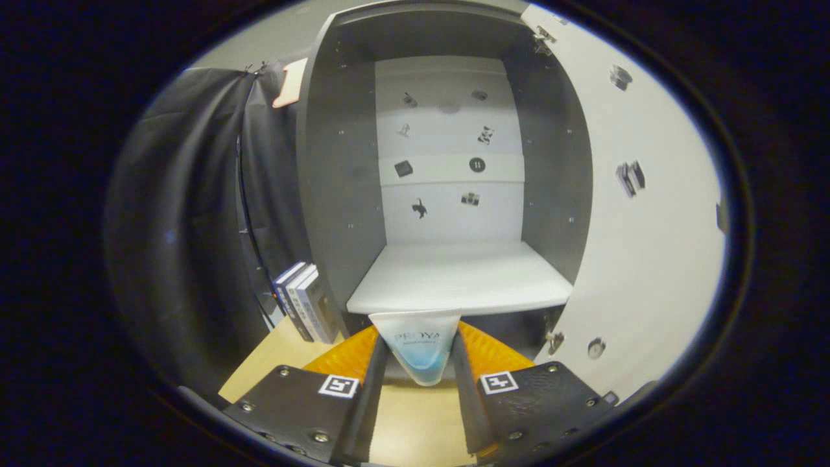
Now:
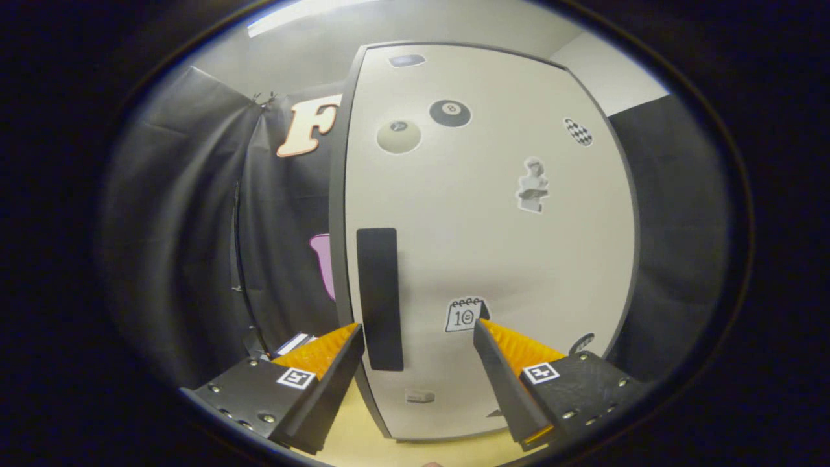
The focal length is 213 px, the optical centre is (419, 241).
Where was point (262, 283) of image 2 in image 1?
[266, 221]
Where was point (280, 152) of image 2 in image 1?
[275, 104]
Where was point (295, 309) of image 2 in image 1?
[296, 240]
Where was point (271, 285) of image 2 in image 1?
[275, 221]
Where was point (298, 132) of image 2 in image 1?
[289, 88]
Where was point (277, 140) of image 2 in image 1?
[272, 95]
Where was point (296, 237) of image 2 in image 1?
[295, 173]
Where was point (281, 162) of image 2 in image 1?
[277, 112]
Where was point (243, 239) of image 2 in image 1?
[247, 184]
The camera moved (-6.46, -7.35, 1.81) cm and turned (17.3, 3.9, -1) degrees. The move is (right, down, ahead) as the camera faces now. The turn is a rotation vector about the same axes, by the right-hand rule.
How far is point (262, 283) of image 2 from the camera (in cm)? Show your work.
In image 1: (266, 221)
Lens distortion: too large to triangulate
Depth by eye ≈ 60.1 cm
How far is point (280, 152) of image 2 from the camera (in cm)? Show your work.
In image 1: (275, 104)
Lens distortion: too large to triangulate
Depth by eye ≈ 62.0 cm
